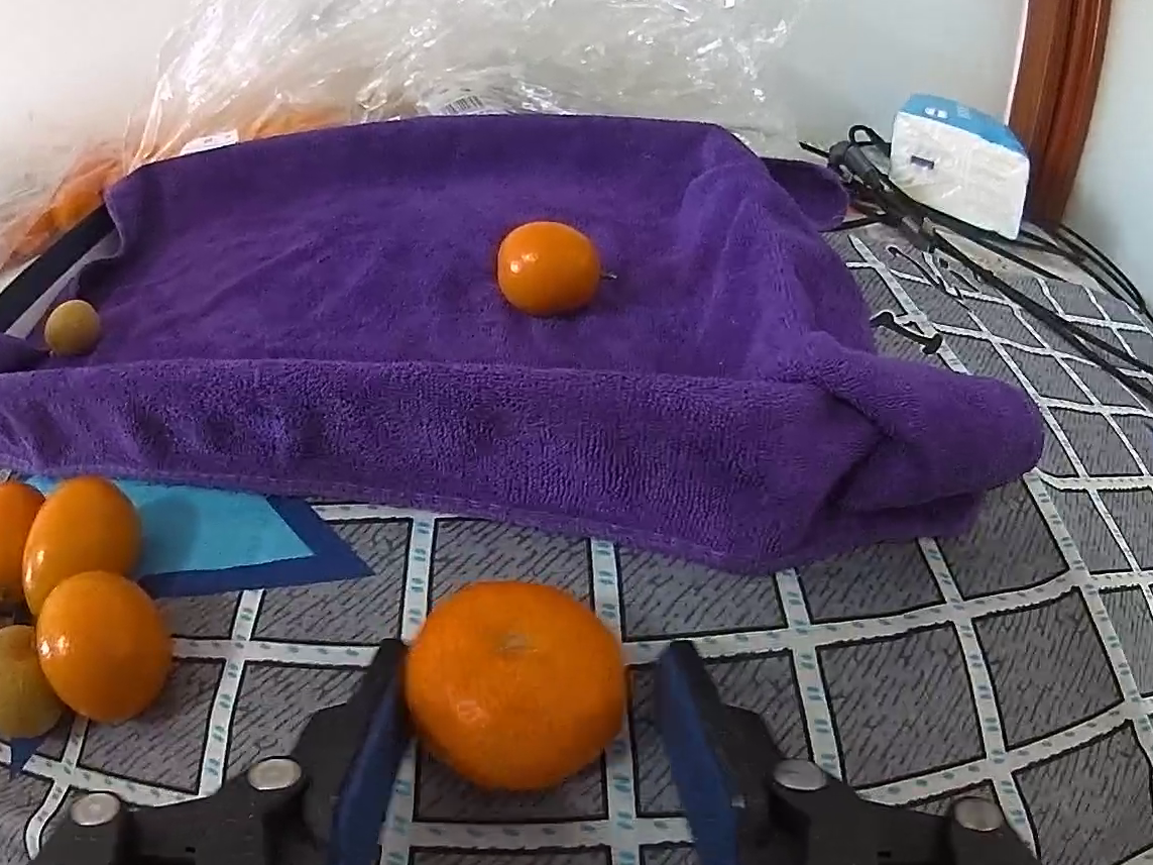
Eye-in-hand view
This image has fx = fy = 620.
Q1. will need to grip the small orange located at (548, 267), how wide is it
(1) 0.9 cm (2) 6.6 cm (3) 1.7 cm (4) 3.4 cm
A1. 4

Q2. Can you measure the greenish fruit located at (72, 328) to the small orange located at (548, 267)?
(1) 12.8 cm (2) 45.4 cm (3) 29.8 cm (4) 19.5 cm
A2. 4

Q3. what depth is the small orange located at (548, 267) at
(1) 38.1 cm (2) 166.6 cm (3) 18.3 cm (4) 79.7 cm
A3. 3

